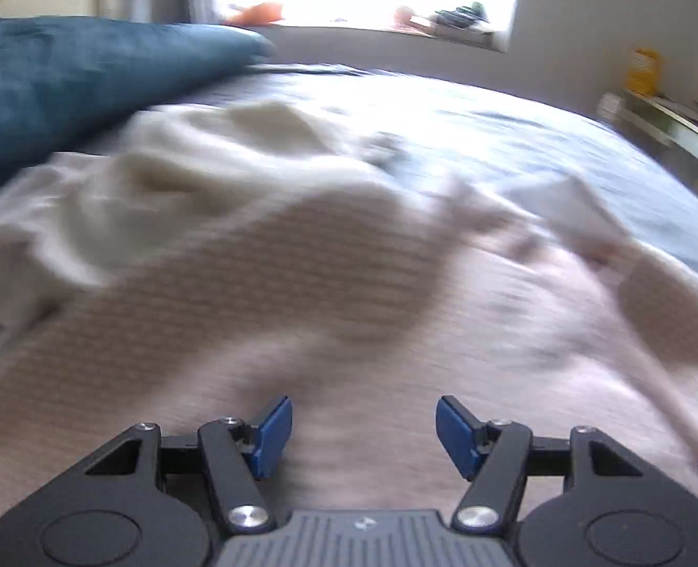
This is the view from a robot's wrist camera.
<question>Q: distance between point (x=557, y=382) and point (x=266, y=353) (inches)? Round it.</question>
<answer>~9 in</answer>
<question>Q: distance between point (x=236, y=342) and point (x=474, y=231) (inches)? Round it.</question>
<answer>~10 in</answer>
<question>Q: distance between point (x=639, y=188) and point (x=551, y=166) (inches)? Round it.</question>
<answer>~10 in</answer>
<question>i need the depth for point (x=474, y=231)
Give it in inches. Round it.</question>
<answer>~15 in</answer>
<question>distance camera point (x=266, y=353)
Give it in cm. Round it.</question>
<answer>~25 cm</answer>
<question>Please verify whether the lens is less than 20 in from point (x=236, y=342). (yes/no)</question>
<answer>yes</answer>
